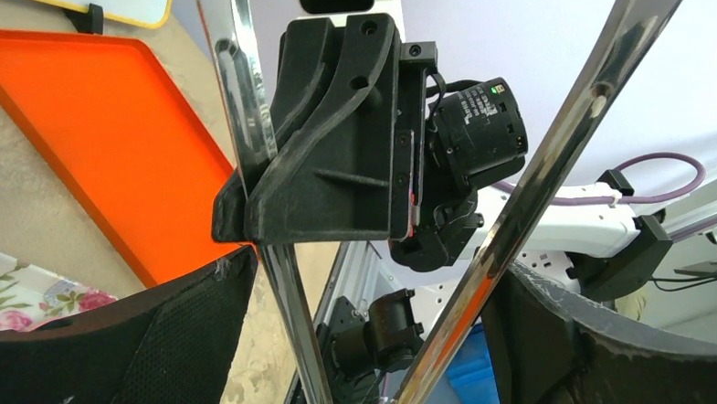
1. Which side should the gripper move toward to decrease its distance from the orange tray at pixel (x=98, y=107)?
A: right
B: left
B
2. On the screen, which way vertically is the floral tray at pixel (x=41, y=298) from the orange tray at pixel (x=98, y=107)? Up or down?
A: up
B: down
B
3. If the gripper moves right, does it get farther from the floral tray at pixel (x=41, y=298)?
A: No
B: Yes
B
